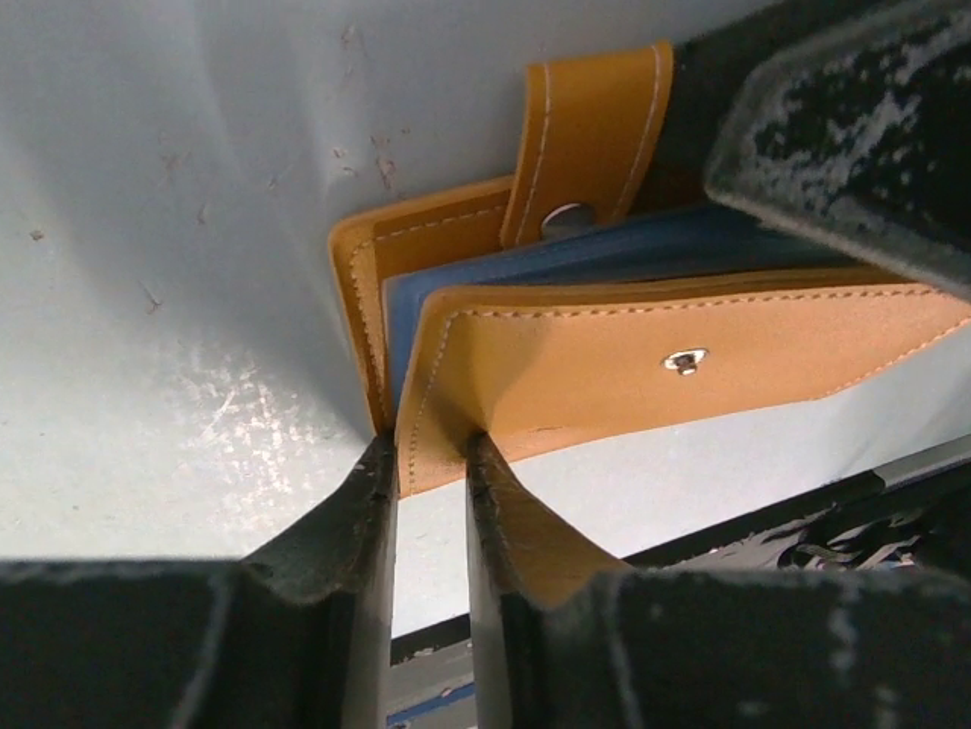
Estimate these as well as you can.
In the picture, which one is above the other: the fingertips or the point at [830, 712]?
the fingertips
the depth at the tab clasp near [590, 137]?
3.9 inches
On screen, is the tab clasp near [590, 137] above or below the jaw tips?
above
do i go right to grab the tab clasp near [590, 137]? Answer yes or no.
yes
